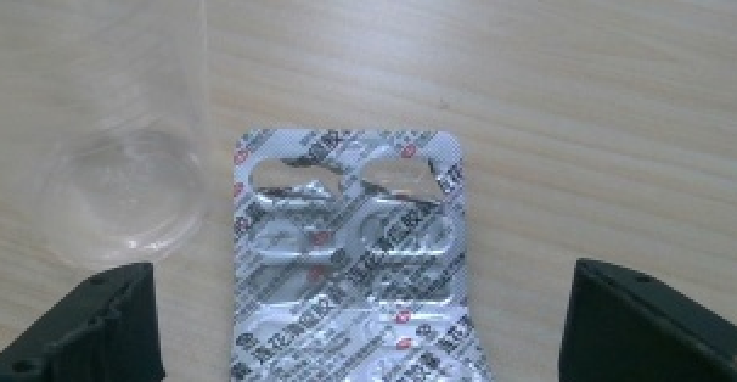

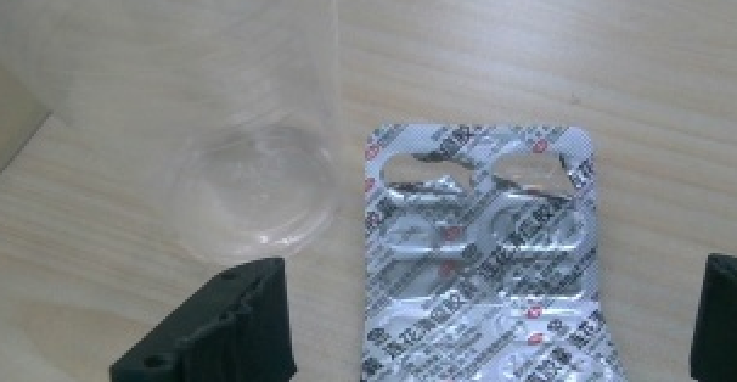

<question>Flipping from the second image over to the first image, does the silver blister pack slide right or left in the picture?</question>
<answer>left</answer>
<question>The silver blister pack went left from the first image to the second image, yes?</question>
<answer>no</answer>
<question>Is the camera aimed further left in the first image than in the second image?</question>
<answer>no</answer>
